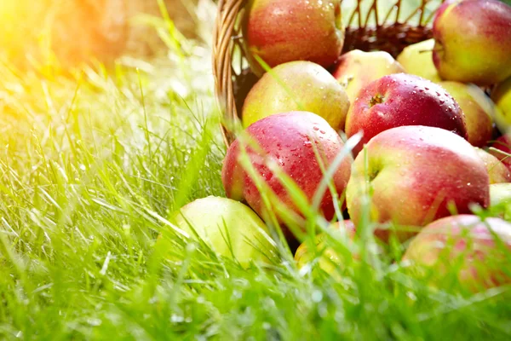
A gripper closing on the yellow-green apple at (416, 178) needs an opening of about 7.4 cm.
